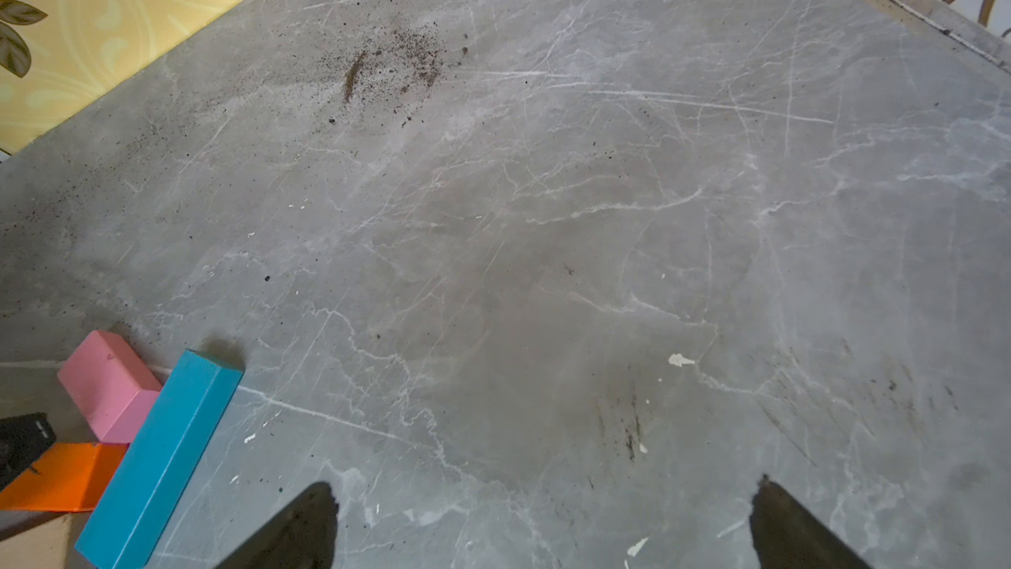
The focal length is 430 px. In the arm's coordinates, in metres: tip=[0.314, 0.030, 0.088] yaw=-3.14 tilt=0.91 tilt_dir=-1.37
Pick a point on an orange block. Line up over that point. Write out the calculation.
Orange block: pixel (67, 478)
Where the gripper would land: (589, 491)
Offset right in the image ≈ -0.260 m
Offset up in the image ≈ 0.001 m
Image right, in the arm's axes = (cos(yaw), sin(yaw)) = (cos(-3.14), sin(-3.14)) = (-1.000, -0.002)
Image up, in the arm's axes = (-sin(yaw), cos(yaw)) = (0.002, -1.000)
Move = offset right × image right + offset up × image up = -0.260 × (-1.000, -0.002) + 0.001 × (0.002, -1.000) = (0.260, 0.000) m
Goal = tip + move = (0.314, 0.030) + (0.260, 0.000) = (0.574, 0.030) m
Length of the move = √(0.260² + 0.000²) = 0.260 m
Lined up before moving (within 0.02 m)? 0.260 ≥ 0.02, so no
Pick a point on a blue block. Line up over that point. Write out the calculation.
Blue block: pixel (126, 525)
Where the gripper would land: (589, 491)
Offset right in the image ≈ -0.213 m
Offset up in the image ≈ -0.017 m
Image right, in the arm's axes = (cos(yaw), sin(yaw)) = (cos(-3.14), sin(-3.14)) = (-1.000, -0.002)
Image up, in the arm's axes = (-sin(yaw), cos(yaw)) = (0.002, -1.000)
Move = offset right × image right + offset up × image up = -0.213 × (-1.000, -0.002) + (-0.017) × (0.002, -1.000) = (0.213, 0.017) m
Goal = tip + move = (0.314, 0.030) + (0.213, 0.017) = (0.527, 0.047) m
Length of the move = √(0.213² + 0.017²) = 0.214 m
Lined up before moving (within 0.02 m)? 0.214 ≥ 0.02, so no
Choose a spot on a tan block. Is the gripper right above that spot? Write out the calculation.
Tan block: pixel (29, 568)
Where the gripper would land: (589, 491)
Offset right in the image ≈ -0.266 m
Offset up in the image ≈ -0.035 m
Image right, in the arm's axes = (cos(yaw), sin(yaw)) = (cos(-3.14), sin(-3.14)) = (-1.000, -0.002)
Image up, in the arm's axes = (-sin(yaw), cos(yaw)) = (0.002, -1.000)
Move = offset right × image right + offset up × image up = -0.266 × (-1.000, -0.002) + (-0.035) × (0.002, -1.000) = (0.266, 0.036) m
Goal = tip + move = (0.314, 0.030) + (0.266, 0.036) = (0.580, 0.066) m
Length of the move = √(0.266² + 0.036²) = 0.268 m
Lined up (within 0.02 m)? 0.268 ≥ 0.02, so no
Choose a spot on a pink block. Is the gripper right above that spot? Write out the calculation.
Pink block: pixel (109, 383)
Where the gripper would land: (589, 491)
Offset right in the image ≈ -0.253 m
Offset up in the image ≈ 0.044 m
Image right, in the arm's axes = (cos(yaw), sin(yaw)) = (cos(-3.14), sin(-3.14)) = (-1.000, -0.002)
Image up, in the arm's axes = (-sin(yaw), cos(yaw)) = (0.002, -1.000)
Move = offset right × image right + offset up × image up = -0.253 × (-1.000, -0.002) + 0.044 × (0.002, -1.000) = (0.253, -0.043) m
Goal = tip + move = (0.314, 0.030) + (0.253, -0.043) = (0.567, -0.013) m
Length of the move = √(0.253² + (-0.043)²) = 0.257 m
Lined up (within 0.02 m)? 0.257 ≥ 0.02, so no
